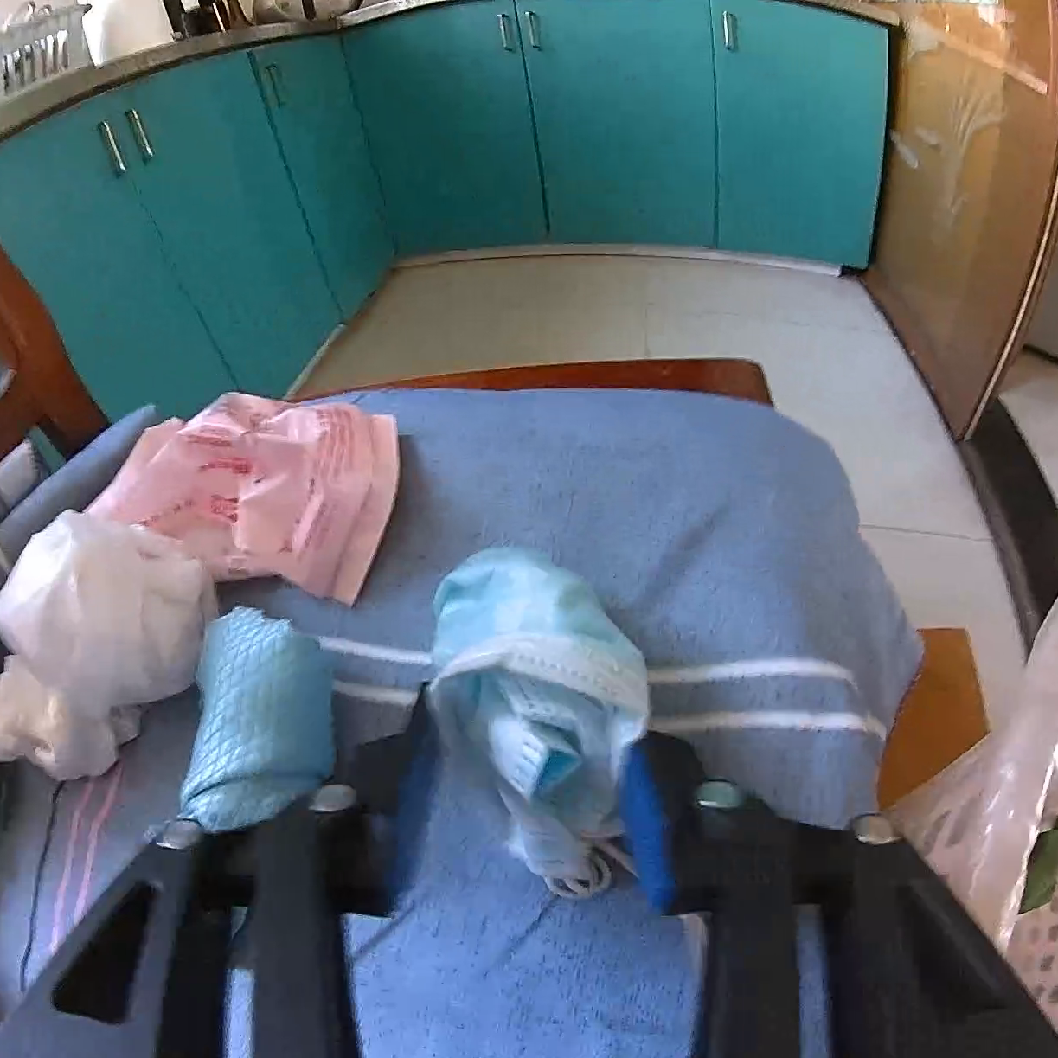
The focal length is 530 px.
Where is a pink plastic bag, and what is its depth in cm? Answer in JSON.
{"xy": [265, 485], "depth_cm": 15.6}
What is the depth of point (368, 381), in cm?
100.4
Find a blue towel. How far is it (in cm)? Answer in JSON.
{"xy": [265, 740], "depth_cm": 11.4}
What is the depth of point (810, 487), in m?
0.160
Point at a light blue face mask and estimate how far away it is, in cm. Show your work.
Pixel: (538, 685)
Edges: (473, 753), (638, 650)
Apparent size = sqrt((638 - 473)**2 + (753 - 650)**2) = 195 px
True size ~ 3.9 cm
Distance = focal length * true size / apparent size = 530 * 3.9 / 195 = 10.6 cm
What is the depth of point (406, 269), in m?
1.318
